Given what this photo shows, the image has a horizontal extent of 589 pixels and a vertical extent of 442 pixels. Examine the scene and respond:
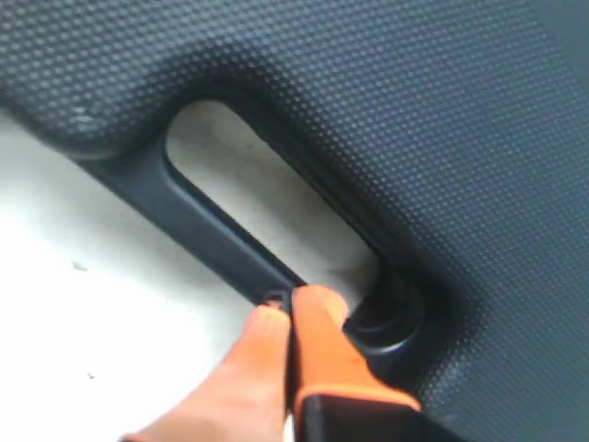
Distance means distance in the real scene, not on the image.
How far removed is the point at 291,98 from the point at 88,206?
80 millimetres

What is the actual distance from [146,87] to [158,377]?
0.356 feet

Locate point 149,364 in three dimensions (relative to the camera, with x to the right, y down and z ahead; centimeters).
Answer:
(-5.0, 5.6, 15.9)

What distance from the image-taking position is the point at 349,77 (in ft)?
0.354

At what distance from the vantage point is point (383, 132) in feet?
0.368

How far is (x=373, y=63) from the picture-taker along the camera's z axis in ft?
0.358

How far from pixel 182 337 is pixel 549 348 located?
0.119 metres

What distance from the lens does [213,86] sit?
101mm

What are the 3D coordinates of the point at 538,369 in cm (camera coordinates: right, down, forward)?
(7.4, 5.0, 13.8)

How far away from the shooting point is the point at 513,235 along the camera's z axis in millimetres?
128

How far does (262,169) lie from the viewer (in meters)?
0.156

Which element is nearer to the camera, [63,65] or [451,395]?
[63,65]

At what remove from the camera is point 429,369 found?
134mm

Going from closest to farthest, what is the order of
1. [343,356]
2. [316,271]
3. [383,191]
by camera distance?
[343,356], [383,191], [316,271]

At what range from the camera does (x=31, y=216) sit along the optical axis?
14.1 cm

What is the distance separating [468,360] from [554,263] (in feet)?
0.123

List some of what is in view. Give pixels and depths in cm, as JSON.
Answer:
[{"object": "slot handle", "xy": [199, 216], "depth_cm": 11.5}]

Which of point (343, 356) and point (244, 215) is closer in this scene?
point (343, 356)
